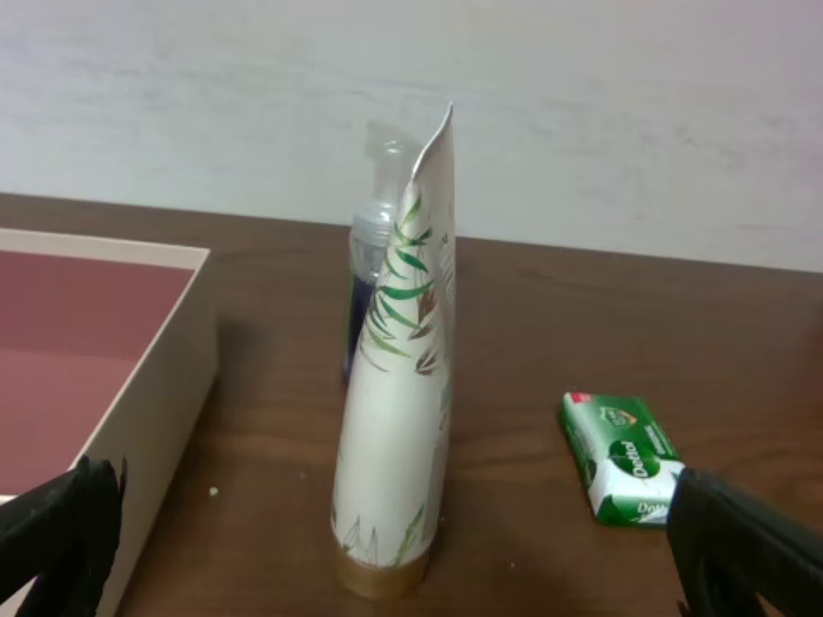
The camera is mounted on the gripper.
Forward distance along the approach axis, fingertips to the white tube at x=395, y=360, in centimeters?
10.3
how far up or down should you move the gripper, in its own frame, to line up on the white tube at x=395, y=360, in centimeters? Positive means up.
-3.0
